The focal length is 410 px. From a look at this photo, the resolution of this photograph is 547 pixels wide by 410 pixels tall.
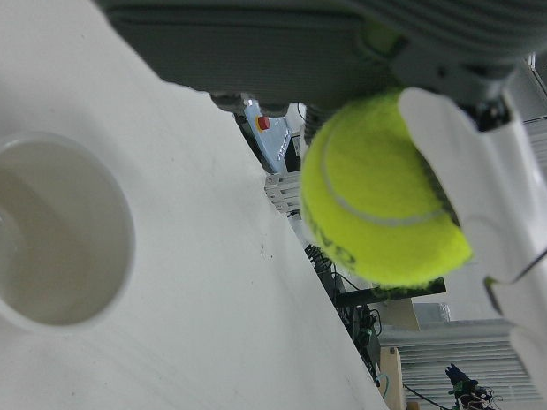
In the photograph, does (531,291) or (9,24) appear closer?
(531,291)

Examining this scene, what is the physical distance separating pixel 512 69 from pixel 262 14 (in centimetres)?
4.7

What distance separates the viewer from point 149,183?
0.395m

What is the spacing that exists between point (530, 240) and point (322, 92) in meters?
0.054

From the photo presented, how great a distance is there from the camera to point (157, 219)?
1.304 feet

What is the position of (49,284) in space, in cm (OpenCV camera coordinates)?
(-13.2, 4.6, 24.0)

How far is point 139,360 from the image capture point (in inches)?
13.51

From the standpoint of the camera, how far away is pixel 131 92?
15.42 inches

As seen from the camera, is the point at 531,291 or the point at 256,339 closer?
the point at 531,291

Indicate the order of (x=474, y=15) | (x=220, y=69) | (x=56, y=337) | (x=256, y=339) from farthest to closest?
1. (x=256, y=339)
2. (x=56, y=337)
3. (x=220, y=69)
4. (x=474, y=15)

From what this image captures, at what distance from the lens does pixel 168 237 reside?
408 mm

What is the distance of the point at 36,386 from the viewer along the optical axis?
0.258 meters

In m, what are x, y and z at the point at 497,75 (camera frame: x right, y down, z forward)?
(0.041, -0.023, 0.073)

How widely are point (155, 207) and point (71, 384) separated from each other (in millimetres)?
171

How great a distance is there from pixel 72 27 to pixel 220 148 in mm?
242

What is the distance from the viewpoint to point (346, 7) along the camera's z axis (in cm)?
7.7

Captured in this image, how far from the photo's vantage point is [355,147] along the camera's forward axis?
10.1 cm

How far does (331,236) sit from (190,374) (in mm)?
348

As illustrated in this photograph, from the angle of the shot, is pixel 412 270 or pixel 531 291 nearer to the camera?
pixel 531 291

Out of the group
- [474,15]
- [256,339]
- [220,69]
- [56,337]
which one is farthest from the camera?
[256,339]

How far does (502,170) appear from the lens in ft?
0.259

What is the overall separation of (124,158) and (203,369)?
0.756ft

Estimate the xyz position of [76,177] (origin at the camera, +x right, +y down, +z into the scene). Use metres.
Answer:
(-0.109, -0.015, 0.225)
